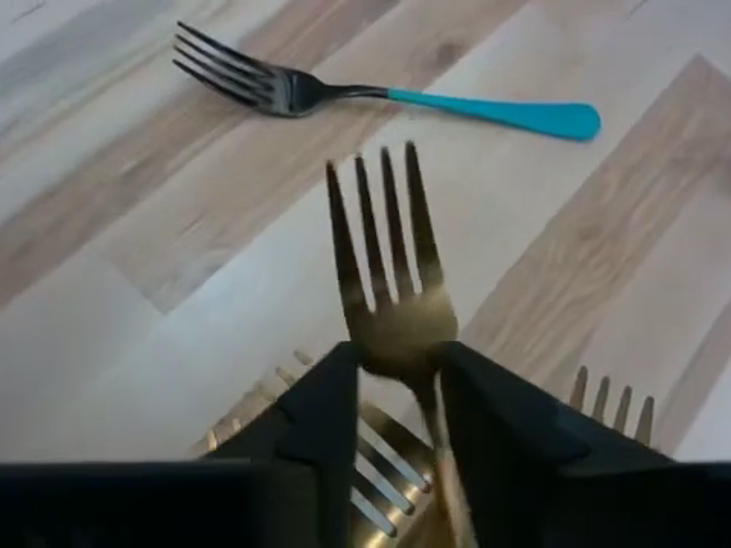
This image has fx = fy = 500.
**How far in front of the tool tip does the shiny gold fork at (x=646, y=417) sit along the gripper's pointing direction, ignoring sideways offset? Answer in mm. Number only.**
87

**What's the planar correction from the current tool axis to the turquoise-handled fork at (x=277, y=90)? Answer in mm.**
left 46, up 59

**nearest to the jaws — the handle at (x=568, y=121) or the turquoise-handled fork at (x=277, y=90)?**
turquoise-handled fork

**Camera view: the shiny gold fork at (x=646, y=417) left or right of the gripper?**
right

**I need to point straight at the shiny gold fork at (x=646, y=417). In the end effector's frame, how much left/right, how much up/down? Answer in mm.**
right 119, down 77

